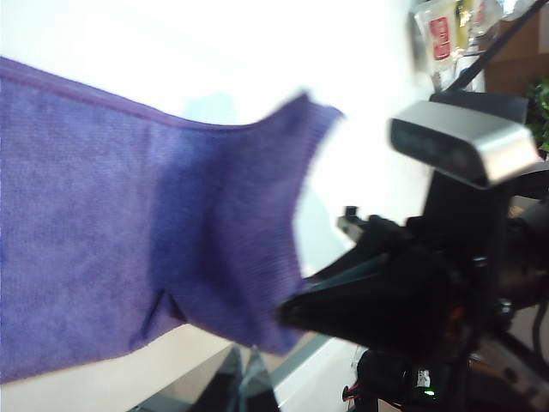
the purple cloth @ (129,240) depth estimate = 9.3 inches
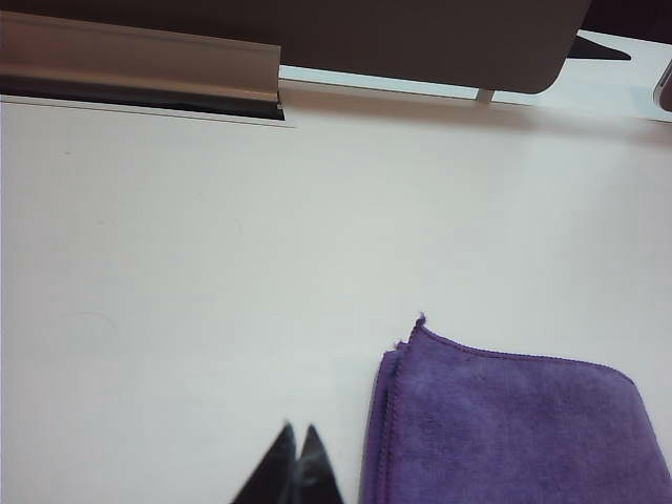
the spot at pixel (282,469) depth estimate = 3.2 inches
